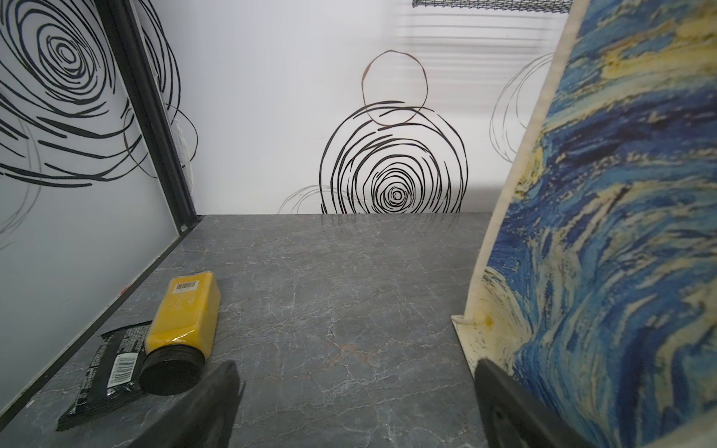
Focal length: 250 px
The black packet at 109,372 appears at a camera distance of 20.7 cm.
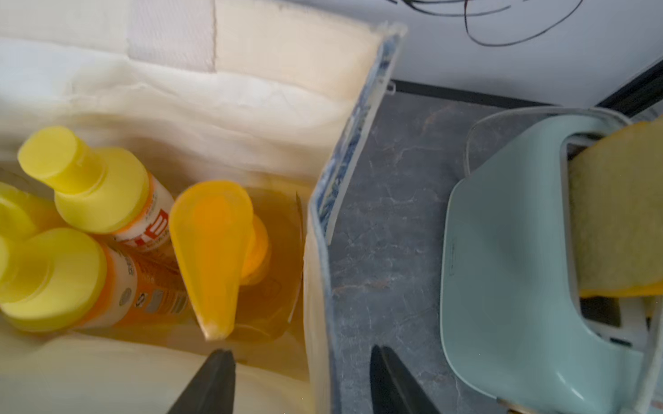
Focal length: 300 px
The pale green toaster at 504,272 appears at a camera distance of 26.9 cm.
